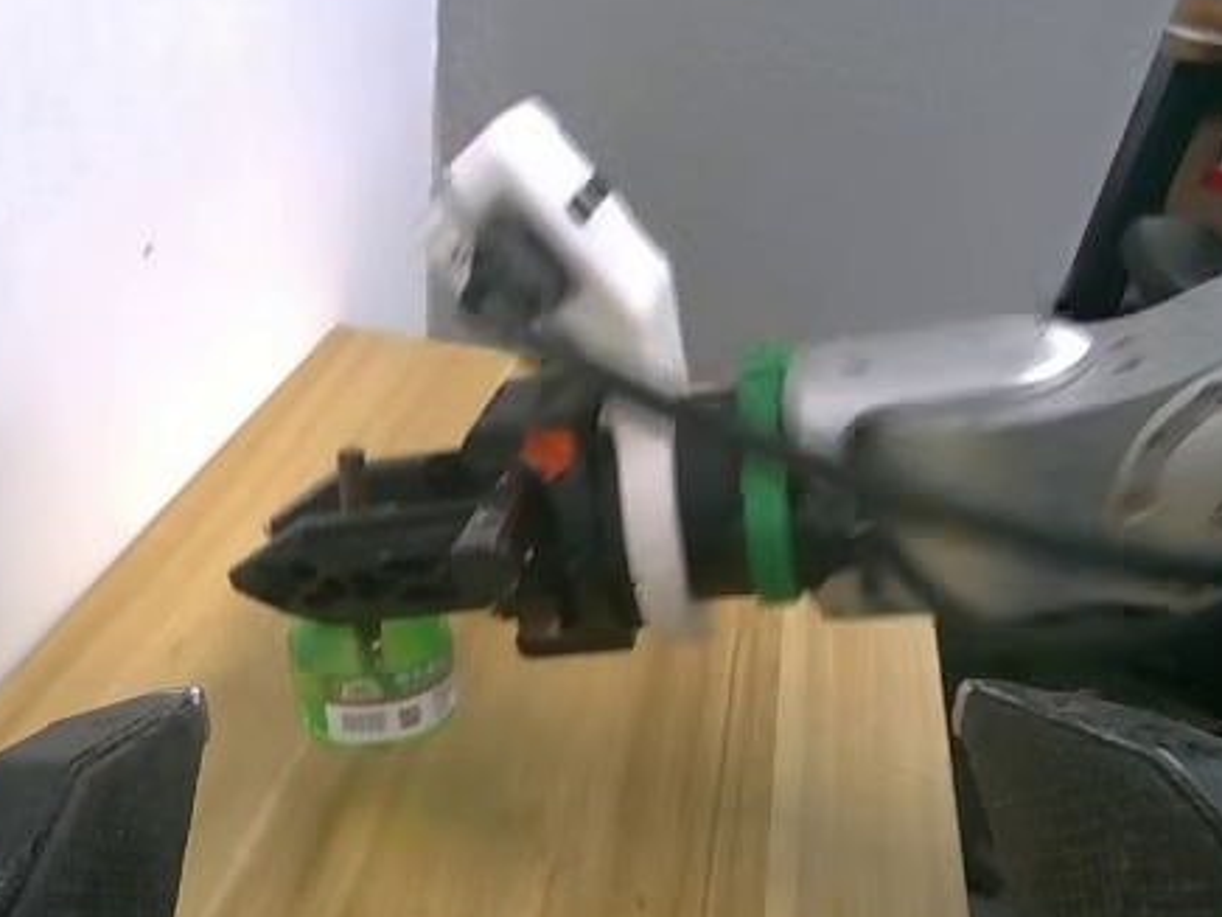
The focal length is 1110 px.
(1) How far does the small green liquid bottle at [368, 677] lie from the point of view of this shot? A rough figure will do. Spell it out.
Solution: two hundred seventy-three millimetres
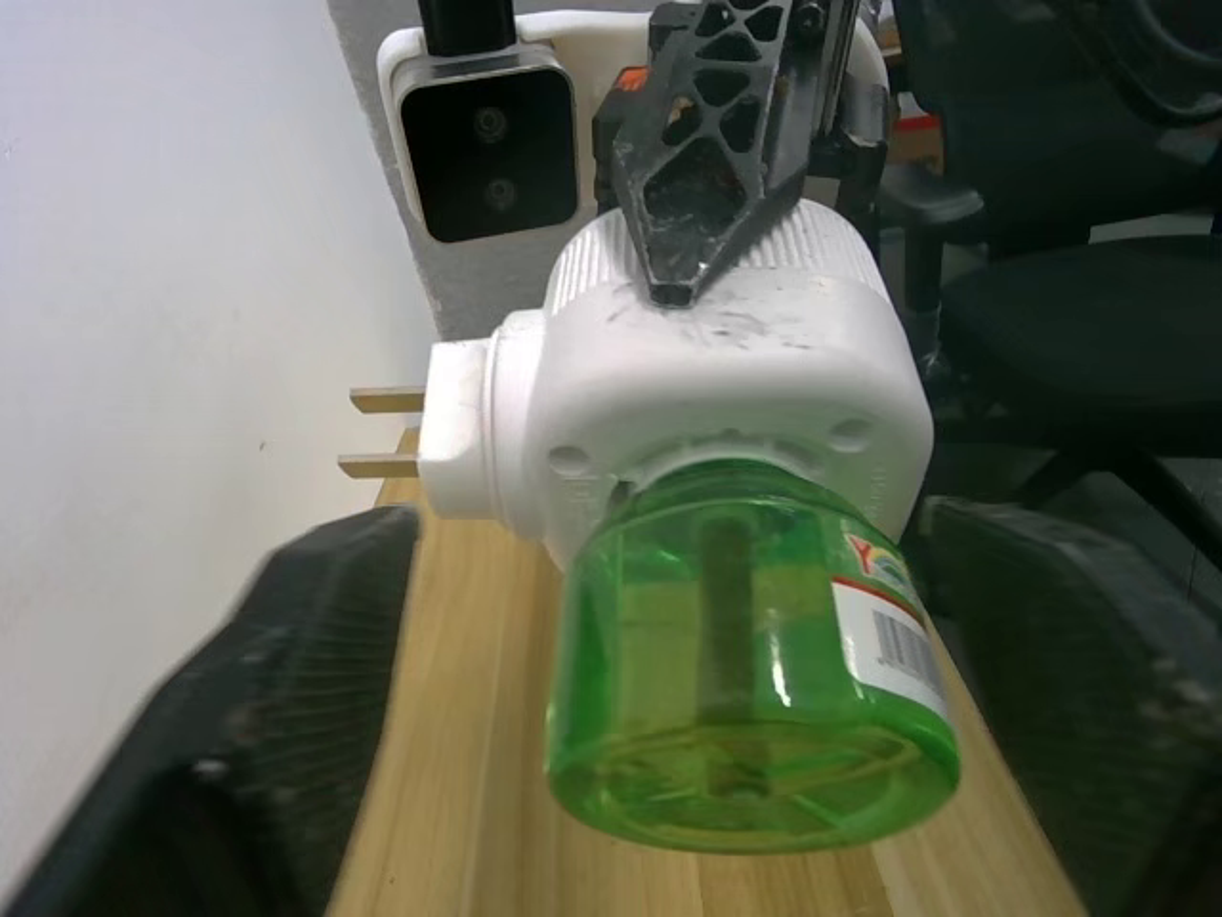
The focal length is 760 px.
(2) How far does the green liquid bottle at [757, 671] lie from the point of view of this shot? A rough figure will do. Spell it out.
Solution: sixty-seven millimetres
